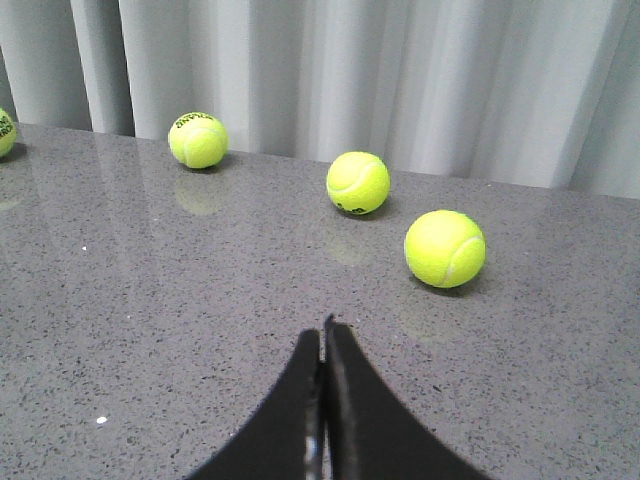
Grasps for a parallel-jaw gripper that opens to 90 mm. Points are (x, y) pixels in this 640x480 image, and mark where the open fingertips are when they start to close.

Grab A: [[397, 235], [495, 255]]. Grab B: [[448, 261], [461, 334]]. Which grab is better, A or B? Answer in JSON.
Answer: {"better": "A", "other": "finger_hits_object"}

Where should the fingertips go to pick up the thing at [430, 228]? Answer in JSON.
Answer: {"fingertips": [[398, 241], [491, 263]]}

